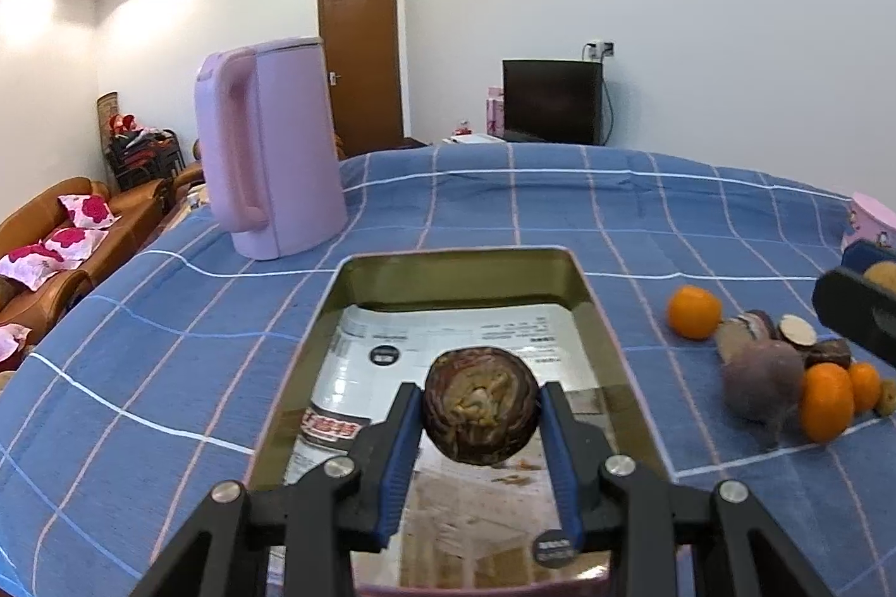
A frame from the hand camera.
<question>Zoomed in at the top of this image and scrolling down, which of the lilac kettle or the dark fruit at (482, 394) comes into view first?</question>
<answer>the lilac kettle</answer>
<question>In a largest-first ranking, would it be wrong to place the lilac kettle ahead of the dark fruit at (482, 394)?</question>
<answer>no</answer>
<question>After swapping the lilac kettle with the dark fruit at (482, 394), is the dark fruit at (482, 394) on the right or left side of the lilac kettle, as seen by the camera?</question>
<answer>left</answer>
<question>If the dark fruit at (482, 394) should be pushed toward the lilac kettle, do the fingers go on its right or left side in the camera image?</question>
<answer>right</answer>
<question>In the sentence 'the lilac kettle is ___ than the dark fruit at (482, 394)', which word makes the sentence false, smaller or bigger?</question>
<answer>smaller</answer>
<question>If a photographer sorted just the lilac kettle and the dark fruit at (482, 394) into near and far layers, would the lilac kettle go in the foreground or the background?</question>
<answer>the background</answer>
